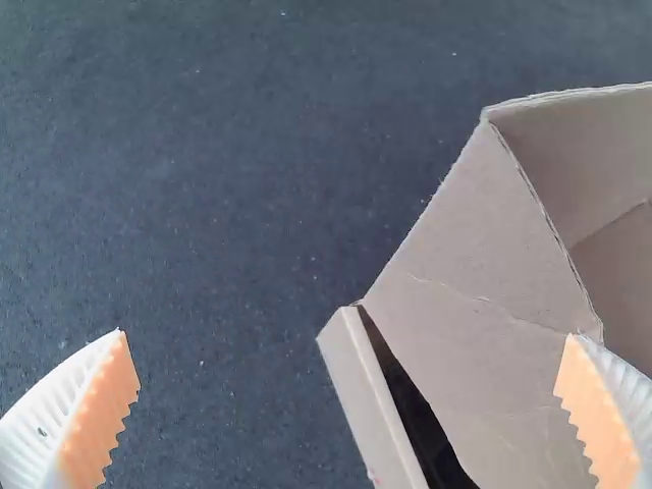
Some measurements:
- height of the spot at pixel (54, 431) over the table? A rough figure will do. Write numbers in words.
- nineteen centimetres
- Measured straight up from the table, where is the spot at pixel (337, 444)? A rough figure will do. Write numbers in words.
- zero centimetres
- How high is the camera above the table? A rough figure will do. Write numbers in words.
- twenty-nine centimetres
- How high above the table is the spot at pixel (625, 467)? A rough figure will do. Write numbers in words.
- twenty centimetres
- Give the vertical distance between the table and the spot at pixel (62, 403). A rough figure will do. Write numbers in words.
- eighteen centimetres
